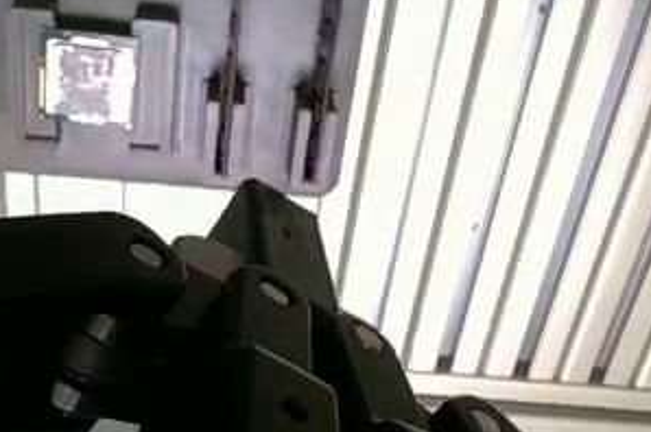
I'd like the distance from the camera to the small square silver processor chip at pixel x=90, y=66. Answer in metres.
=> Approximately 0.334 metres.
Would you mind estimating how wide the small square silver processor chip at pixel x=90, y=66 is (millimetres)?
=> Approximately 36 millimetres.
